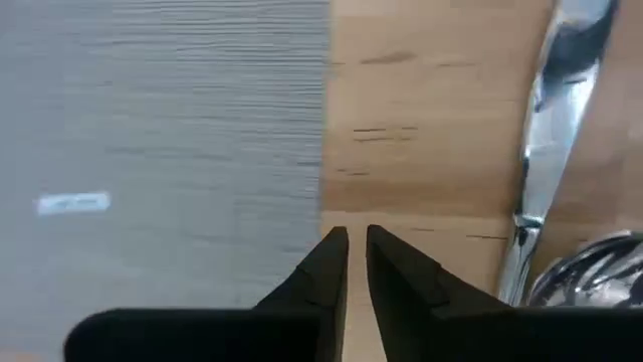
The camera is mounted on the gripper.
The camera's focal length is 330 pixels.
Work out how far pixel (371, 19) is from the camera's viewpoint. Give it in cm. Maybe 13.9 cm.
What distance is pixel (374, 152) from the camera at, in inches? Maybe 5.8 in.
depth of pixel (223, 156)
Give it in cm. That's 16.3 cm.
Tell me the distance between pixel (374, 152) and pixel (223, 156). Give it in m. roughly 0.075 m
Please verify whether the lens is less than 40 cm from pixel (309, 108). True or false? True
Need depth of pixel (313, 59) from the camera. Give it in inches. About 5.8 in from the camera.
